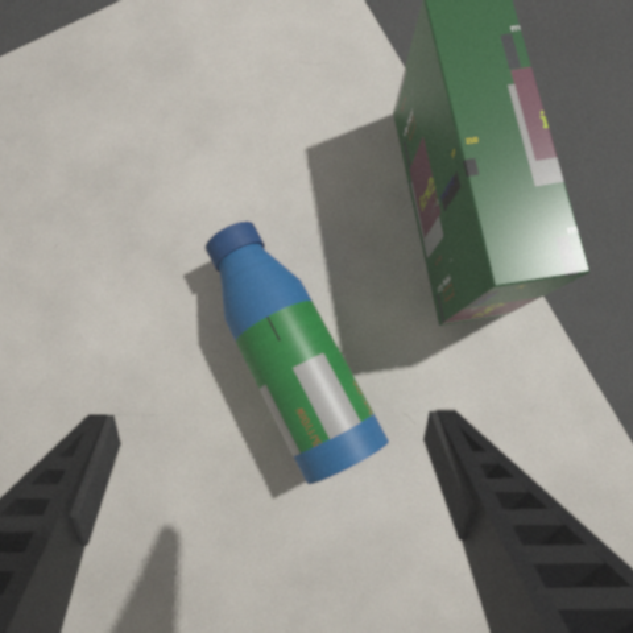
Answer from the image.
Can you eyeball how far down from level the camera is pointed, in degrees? 79°
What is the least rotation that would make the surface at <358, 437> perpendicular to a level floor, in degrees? 66°
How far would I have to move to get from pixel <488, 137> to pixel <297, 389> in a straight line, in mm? 135 mm
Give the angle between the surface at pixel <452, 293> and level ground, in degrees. 90°
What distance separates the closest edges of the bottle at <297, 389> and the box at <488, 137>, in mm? 57 mm
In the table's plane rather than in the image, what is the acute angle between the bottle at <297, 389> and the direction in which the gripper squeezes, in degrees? 64°
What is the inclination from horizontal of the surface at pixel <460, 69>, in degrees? 0°
